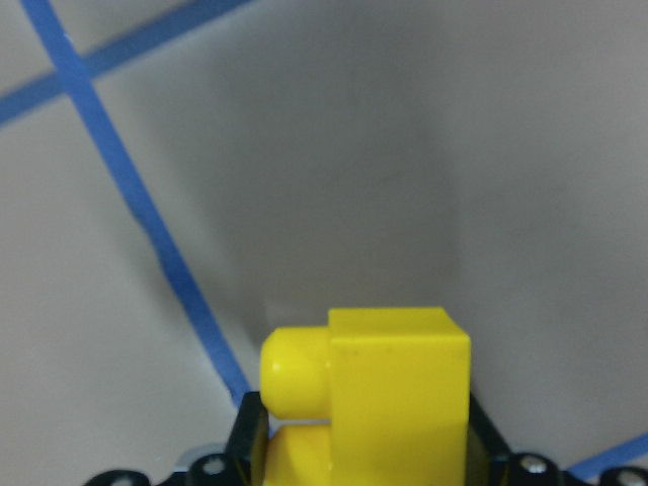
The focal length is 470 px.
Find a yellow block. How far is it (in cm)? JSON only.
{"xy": [383, 372], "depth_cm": 13.4}
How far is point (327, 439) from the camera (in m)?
0.145
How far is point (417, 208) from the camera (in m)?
0.186
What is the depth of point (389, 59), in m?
0.177
